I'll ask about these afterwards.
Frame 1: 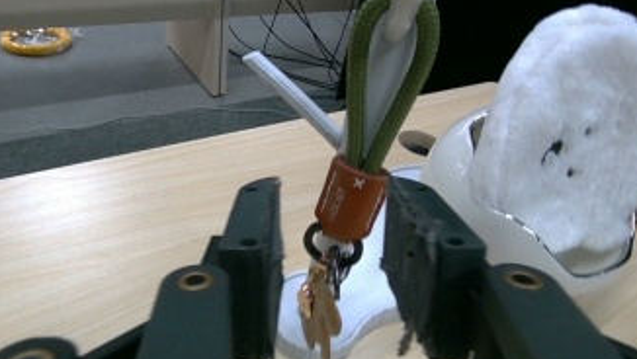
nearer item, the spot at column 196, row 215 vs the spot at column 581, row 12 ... the spot at column 581, row 12
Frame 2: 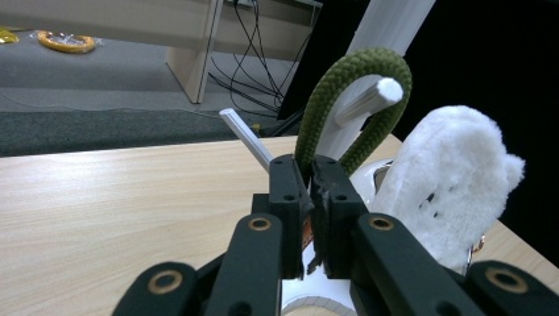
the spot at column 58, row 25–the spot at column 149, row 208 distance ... 132.5 cm
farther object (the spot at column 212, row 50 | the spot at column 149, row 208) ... the spot at column 212, row 50
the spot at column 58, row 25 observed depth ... 116.9 cm
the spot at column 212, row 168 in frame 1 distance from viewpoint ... 36.9 cm
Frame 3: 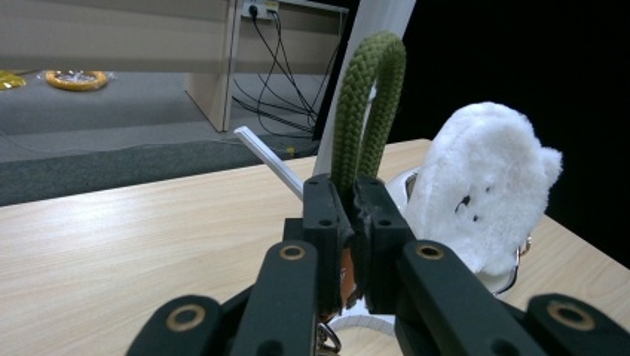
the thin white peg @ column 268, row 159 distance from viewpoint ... 17.2 cm
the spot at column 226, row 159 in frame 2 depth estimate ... 37.8 cm
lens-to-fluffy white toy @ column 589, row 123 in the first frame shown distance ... 25.7 cm
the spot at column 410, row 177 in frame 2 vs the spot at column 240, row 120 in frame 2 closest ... the spot at column 240, row 120 in frame 2
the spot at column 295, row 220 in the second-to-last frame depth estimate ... 8.0 cm
